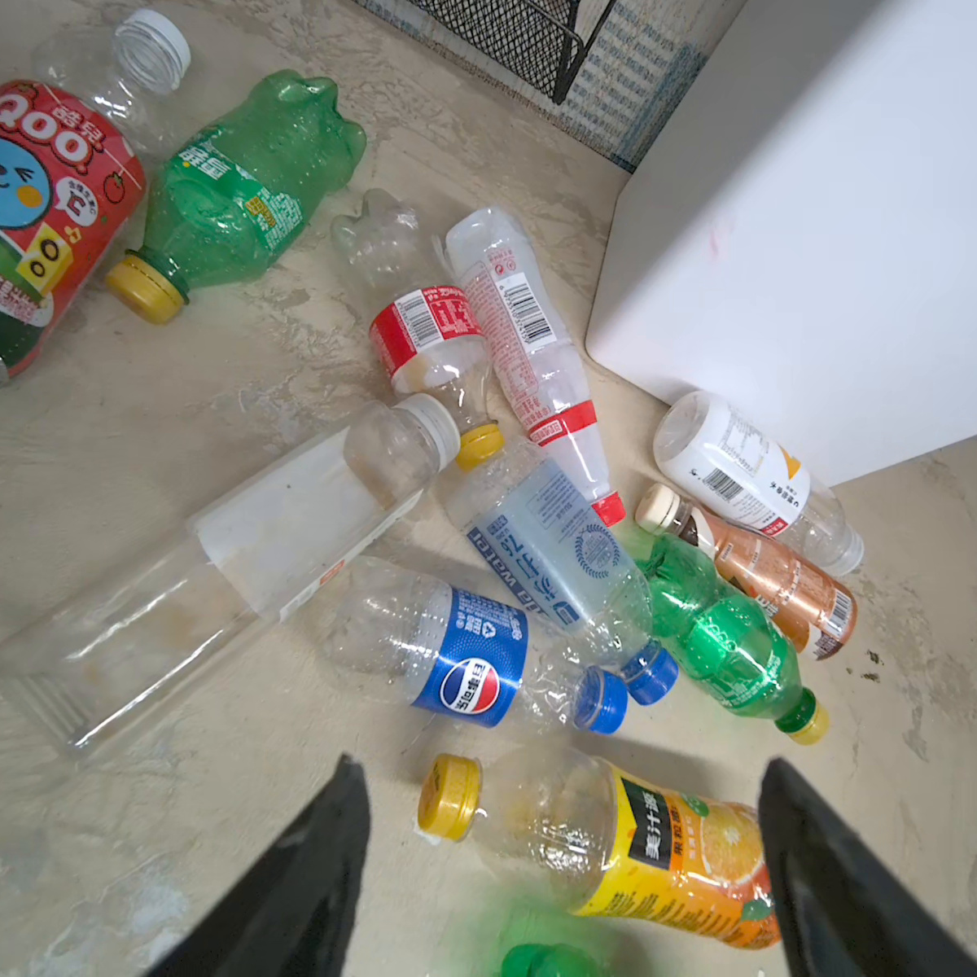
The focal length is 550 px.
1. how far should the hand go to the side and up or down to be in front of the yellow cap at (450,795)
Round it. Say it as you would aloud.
five centimetres left, thirteen centimetres down
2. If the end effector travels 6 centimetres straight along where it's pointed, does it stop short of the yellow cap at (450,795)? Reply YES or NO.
YES
